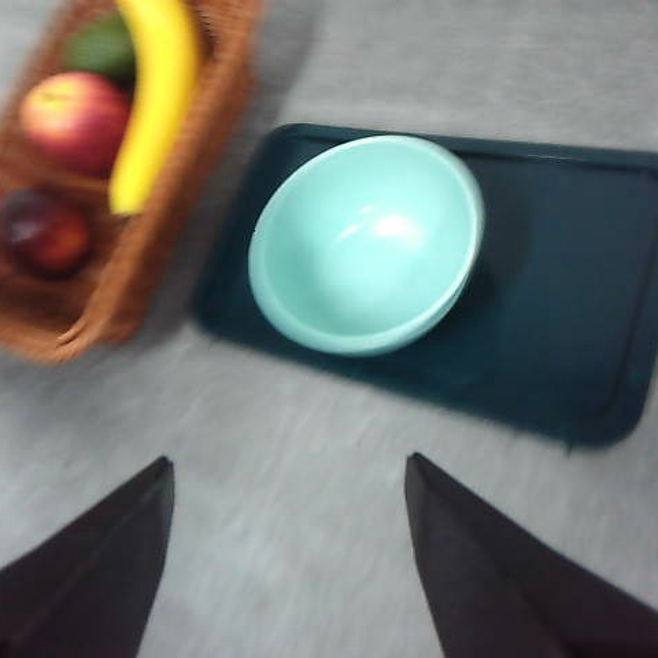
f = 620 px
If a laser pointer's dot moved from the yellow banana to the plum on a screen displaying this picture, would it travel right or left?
Left
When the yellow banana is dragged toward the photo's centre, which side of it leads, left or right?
Right
